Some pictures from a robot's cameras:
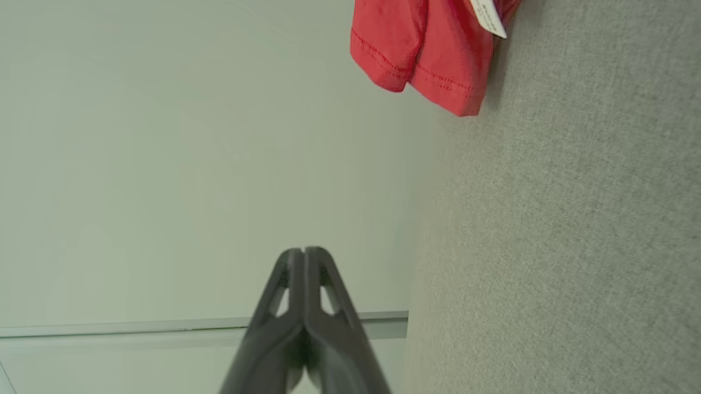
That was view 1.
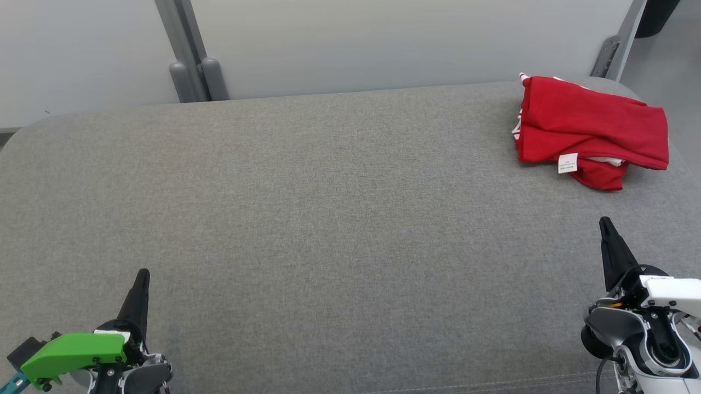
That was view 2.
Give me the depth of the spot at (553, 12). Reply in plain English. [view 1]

Looking through the camera, the spot at (553, 12) is about 19.2 cm away.

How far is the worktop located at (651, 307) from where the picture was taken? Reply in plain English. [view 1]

The z-distance from the camera to the worktop located at (651, 307) is 15.7 cm.

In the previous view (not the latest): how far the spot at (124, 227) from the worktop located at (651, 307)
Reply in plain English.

The estimated distance from the worktop located at (651, 307) to the spot at (124, 227) is 55.7 cm.

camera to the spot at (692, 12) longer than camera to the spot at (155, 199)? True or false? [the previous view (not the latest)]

false

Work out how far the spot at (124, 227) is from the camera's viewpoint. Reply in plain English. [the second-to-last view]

Seen from the camera, the spot at (124, 227) lies at a depth of 54.4 cm.

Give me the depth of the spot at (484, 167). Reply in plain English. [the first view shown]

Measured from the camera, the spot at (484, 167) is 25.2 cm away.

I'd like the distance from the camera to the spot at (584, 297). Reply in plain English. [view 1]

From the lens, the spot at (584, 297) is about 18.5 cm away.

